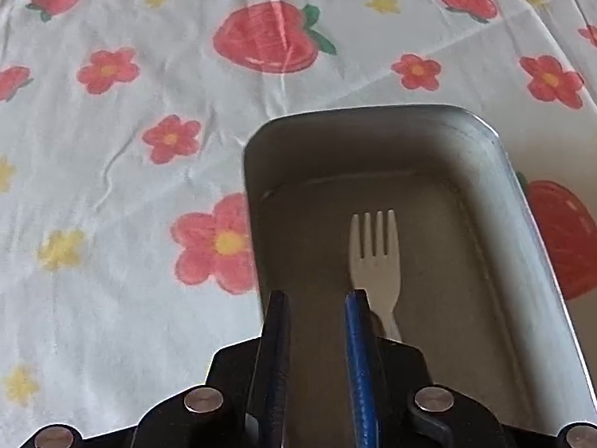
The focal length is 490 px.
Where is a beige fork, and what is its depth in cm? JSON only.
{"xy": [375, 237], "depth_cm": 23.8}
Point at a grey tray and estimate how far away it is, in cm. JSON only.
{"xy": [481, 301], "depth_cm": 23.4}
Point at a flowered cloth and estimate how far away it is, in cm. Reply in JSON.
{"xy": [7, 237], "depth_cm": 23.2}
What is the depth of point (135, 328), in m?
0.214
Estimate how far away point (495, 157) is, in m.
0.224
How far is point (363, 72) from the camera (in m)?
0.317
